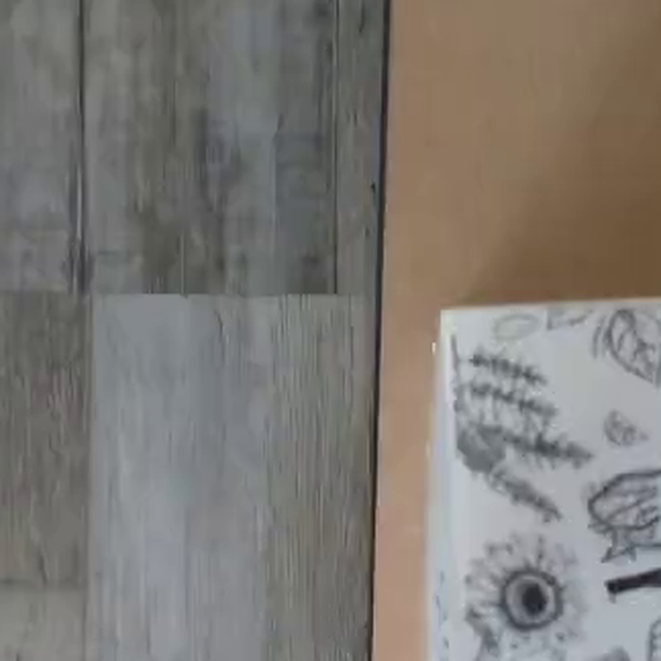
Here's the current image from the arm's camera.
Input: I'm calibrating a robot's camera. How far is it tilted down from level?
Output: 86 degrees
